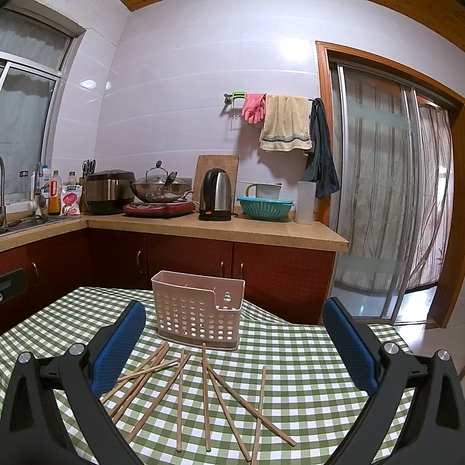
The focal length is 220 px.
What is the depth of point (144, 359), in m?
0.373
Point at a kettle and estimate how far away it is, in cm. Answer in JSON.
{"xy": [216, 187], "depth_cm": 92.2}
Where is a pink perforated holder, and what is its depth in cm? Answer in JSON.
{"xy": [198, 310], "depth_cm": 41.3}
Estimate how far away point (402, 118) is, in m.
1.164
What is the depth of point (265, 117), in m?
1.098
